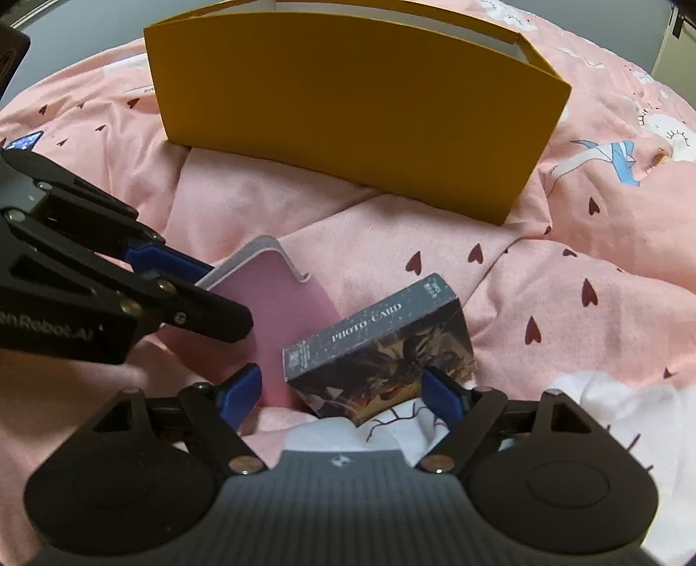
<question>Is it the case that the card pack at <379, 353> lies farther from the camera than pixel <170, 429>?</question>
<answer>yep</answer>
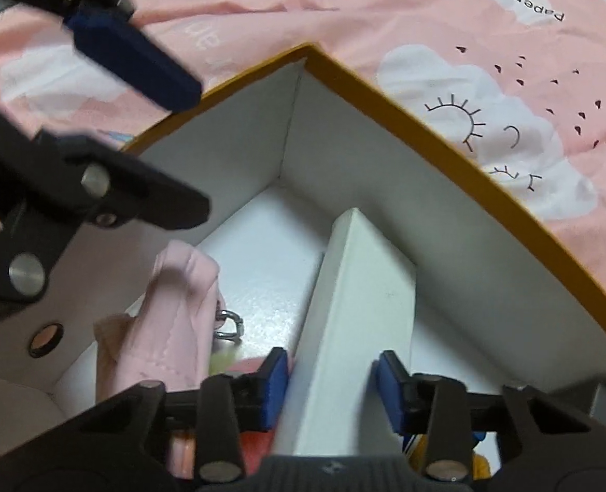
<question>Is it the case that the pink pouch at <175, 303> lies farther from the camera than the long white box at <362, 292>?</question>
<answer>nope</answer>
